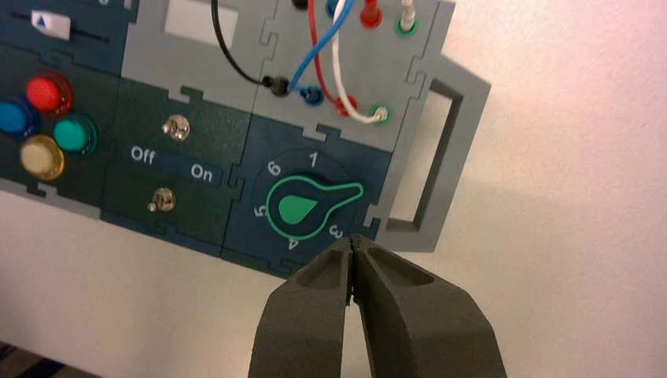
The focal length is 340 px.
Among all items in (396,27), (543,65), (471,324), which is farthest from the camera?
(543,65)

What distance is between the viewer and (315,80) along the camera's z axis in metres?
0.227

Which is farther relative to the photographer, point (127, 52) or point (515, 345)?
point (515, 345)

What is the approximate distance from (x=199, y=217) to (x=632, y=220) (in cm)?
37.7

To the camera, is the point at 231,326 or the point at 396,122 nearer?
the point at 396,122

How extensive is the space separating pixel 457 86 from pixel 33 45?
0.986ft

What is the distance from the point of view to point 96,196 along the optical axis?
0.256m

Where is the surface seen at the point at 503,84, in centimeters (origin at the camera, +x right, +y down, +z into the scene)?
(15.3, -9.1, 29.5)

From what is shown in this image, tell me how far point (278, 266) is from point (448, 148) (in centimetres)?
14.8

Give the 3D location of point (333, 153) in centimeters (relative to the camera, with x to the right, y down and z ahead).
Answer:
(0.1, -2.3, 23.4)

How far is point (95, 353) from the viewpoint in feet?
1.252

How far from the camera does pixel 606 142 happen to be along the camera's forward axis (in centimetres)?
29.4

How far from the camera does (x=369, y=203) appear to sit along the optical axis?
0.236 m

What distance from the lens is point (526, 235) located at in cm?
31.3

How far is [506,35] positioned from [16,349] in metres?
0.628

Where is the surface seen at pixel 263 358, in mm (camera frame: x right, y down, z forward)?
(-14, 36, 69)

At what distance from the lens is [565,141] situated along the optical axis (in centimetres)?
29.7

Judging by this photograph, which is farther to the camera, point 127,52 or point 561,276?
point 561,276

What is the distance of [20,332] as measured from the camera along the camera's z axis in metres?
0.387

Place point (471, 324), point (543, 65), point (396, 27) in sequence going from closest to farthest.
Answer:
point (471, 324) → point (396, 27) → point (543, 65)

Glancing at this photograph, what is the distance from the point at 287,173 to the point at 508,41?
0.737 ft

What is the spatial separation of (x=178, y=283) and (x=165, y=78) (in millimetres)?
220

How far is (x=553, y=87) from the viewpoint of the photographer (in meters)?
0.292
